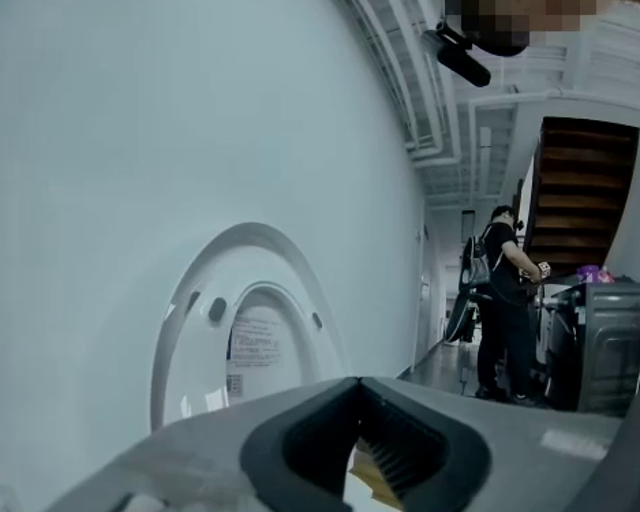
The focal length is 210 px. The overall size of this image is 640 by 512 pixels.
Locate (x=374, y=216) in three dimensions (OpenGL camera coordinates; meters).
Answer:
(0.289, 0.216, -1.070)

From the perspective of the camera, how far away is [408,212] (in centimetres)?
173.0

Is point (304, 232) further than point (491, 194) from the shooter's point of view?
No

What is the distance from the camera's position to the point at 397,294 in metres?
1.38

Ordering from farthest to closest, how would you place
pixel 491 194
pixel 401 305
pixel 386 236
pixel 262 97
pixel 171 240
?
pixel 491 194 → pixel 401 305 → pixel 386 236 → pixel 262 97 → pixel 171 240

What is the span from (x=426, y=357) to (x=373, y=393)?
3.28 metres

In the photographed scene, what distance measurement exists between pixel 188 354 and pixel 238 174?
0.37 m

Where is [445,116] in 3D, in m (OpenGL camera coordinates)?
(1.028, 1.231, -1.398)

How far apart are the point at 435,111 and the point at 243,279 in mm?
1889

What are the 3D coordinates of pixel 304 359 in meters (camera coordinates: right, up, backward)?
(-0.036, -0.220, -0.409)

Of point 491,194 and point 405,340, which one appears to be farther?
point 491,194

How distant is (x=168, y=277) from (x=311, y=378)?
1.089ft

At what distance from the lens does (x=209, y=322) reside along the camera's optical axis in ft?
0.85

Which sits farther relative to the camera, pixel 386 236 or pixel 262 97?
pixel 386 236

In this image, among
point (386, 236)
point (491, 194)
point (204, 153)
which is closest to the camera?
point (204, 153)

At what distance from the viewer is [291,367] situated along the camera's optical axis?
0.40 metres

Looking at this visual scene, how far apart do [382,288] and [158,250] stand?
106.3cm

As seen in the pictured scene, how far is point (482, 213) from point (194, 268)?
3579mm

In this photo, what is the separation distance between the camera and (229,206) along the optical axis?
0.42 meters

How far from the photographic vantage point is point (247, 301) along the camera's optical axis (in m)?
0.38

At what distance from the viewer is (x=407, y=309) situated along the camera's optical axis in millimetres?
1613

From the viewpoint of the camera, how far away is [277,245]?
0.47 meters

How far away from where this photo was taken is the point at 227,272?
0.33 metres
